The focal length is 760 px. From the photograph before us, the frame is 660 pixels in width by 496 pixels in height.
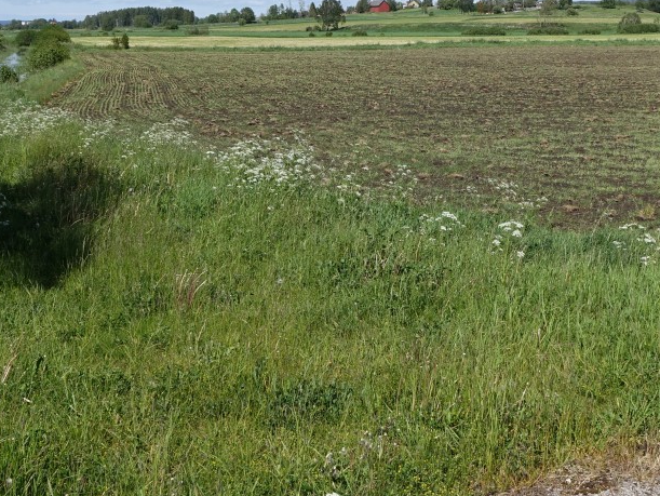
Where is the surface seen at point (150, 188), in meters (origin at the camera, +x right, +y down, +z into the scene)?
(-2.60, -0.90, 11.31)

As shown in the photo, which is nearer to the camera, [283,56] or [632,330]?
[632,330]

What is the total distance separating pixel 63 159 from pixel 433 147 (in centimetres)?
982

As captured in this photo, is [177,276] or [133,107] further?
[133,107]

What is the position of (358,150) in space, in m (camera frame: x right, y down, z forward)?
(0.73, -2.49, 19.10)

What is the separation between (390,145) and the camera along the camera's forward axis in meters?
20.0

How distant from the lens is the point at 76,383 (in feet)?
18.6

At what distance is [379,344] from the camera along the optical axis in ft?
20.5

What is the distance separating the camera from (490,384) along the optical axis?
512cm

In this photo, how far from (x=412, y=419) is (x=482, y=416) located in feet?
1.43

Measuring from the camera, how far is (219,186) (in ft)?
36.8

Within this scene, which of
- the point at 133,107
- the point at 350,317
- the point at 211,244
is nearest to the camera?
the point at 350,317

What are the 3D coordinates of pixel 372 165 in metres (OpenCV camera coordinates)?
(0.96, -1.86, 16.91)

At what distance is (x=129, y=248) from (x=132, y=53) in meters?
75.8

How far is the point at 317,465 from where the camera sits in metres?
4.34

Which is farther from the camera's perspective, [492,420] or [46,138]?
[46,138]

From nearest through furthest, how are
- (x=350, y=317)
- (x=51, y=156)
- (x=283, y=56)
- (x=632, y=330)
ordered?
(x=632, y=330), (x=350, y=317), (x=51, y=156), (x=283, y=56)

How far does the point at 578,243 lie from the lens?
955cm

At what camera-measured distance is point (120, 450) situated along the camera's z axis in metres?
4.69

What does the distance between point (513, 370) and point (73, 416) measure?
2.92 m

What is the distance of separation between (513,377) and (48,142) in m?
10.9

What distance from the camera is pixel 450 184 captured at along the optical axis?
1481 centimetres

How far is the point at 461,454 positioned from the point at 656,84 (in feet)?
127
